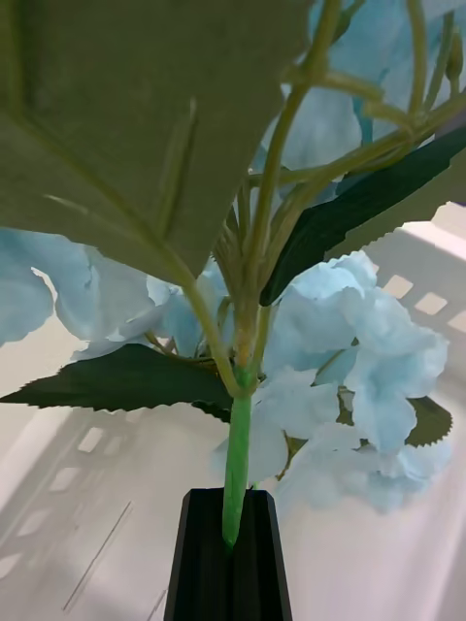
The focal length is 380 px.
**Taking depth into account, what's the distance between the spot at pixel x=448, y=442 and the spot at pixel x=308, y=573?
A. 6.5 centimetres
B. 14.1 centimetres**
B

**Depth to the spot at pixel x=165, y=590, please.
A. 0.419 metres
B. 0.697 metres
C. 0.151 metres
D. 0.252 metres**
D

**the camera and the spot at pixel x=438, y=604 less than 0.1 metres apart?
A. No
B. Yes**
A

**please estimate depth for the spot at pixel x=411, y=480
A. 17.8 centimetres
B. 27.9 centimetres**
B

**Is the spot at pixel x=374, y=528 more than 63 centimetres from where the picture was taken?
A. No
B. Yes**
A

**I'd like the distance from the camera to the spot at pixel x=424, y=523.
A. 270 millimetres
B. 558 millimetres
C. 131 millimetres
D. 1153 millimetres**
A

